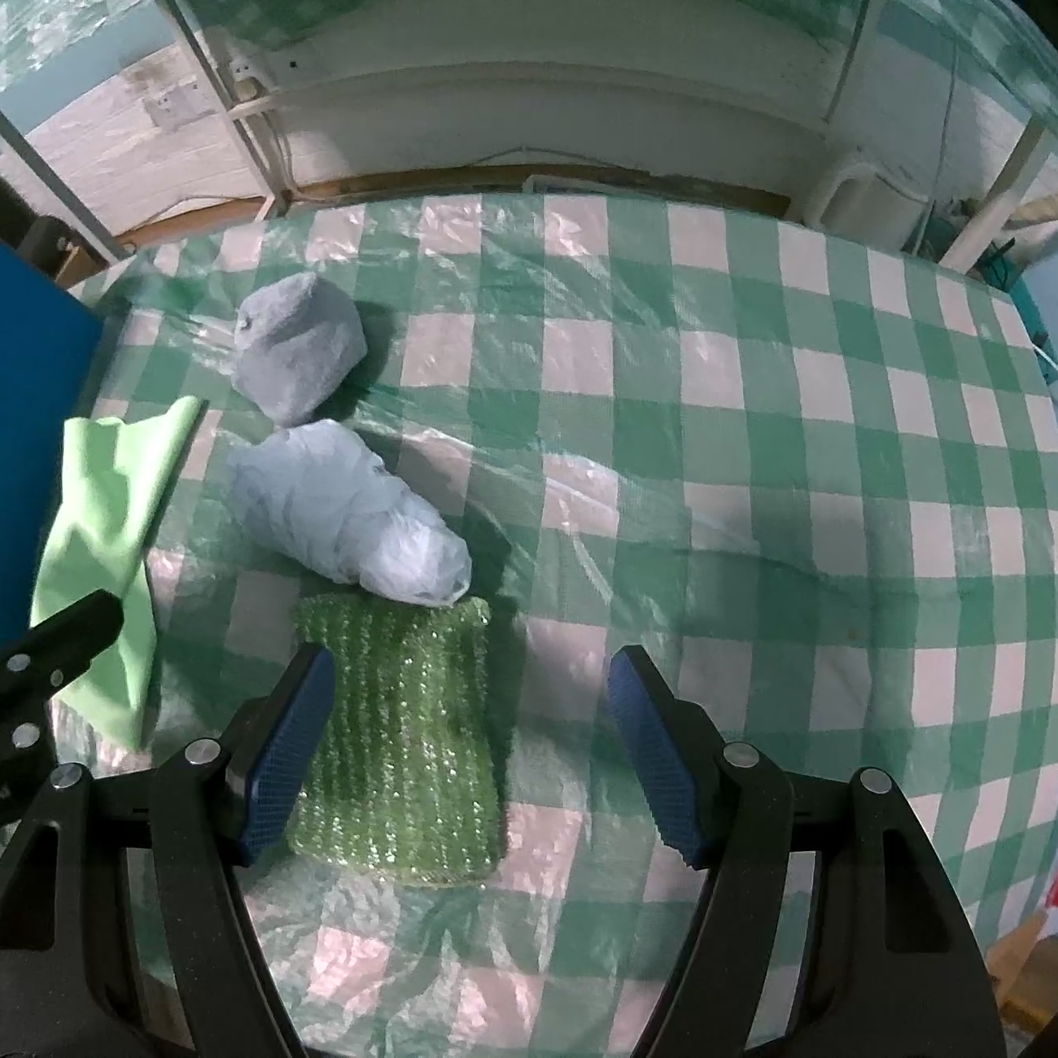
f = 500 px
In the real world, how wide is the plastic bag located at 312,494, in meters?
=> Around 0.041 m
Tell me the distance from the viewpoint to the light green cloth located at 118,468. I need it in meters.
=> Around 0.196 m
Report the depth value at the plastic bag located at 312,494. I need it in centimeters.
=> Around 15.3 cm
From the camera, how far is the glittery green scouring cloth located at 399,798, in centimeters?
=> Around 15.0 cm
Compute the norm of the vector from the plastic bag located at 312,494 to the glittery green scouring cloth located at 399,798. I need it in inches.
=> Around 4.1 in
